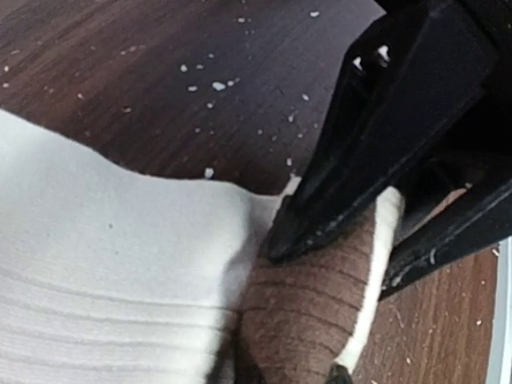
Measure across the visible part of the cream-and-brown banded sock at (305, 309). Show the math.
Real span: about 3.3 cm
Edge pixels: (245, 293), (369, 326)
Span in pixels = sqrt((369 - 245)^2 + (326 - 293)^2) = 128 px
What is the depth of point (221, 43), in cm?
15.8
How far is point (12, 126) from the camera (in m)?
0.09
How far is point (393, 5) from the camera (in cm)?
11.9
